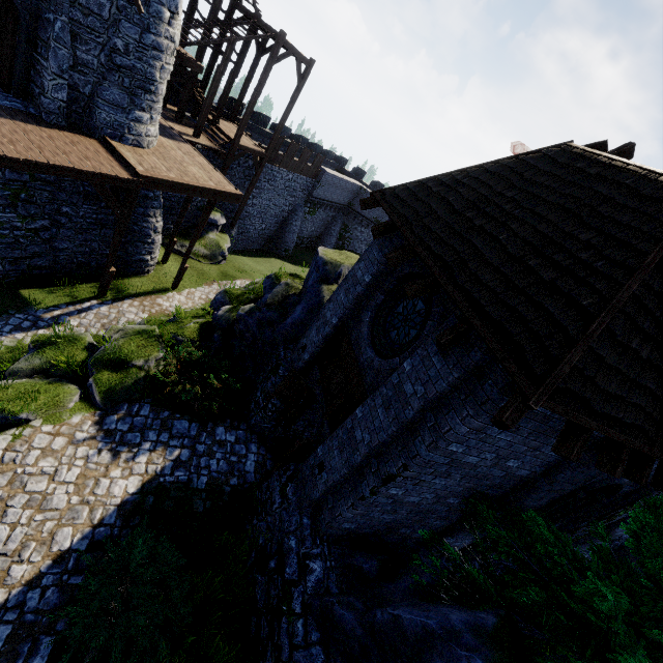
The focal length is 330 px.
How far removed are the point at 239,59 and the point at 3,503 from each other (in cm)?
2230

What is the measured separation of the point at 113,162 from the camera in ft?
37.5

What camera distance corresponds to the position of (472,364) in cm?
491

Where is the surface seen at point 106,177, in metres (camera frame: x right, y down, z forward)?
(-7.32, -5.00, 10.77)

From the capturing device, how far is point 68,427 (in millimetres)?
8117

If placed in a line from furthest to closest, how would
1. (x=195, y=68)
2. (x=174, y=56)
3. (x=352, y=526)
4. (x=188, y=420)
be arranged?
1. (x=195, y=68)
2. (x=174, y=56)
3. (x=188, y=420)
4. (x=352, y=526)

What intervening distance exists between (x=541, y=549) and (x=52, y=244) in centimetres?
1769

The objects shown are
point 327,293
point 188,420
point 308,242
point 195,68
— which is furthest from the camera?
point 308,242

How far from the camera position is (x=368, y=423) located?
6371 mm

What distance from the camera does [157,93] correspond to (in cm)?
1269

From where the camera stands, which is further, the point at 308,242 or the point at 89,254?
the point at 308,242

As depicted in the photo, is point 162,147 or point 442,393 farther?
point 162,147

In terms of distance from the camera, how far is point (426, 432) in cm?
539

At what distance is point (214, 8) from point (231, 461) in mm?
20651

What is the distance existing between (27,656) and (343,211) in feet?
130

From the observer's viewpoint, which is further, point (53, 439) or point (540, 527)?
point (53, 439)

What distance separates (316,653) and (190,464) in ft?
16.7

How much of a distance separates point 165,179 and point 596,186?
13052 millimetres

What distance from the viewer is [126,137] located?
12.5 meters

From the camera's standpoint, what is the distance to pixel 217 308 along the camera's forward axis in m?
13.7

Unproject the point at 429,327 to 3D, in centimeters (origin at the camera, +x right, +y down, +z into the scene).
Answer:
(185, -7, 626)

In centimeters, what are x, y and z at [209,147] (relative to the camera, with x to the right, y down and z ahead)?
(-684, -1033, 1862)

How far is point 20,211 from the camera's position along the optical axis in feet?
38.3
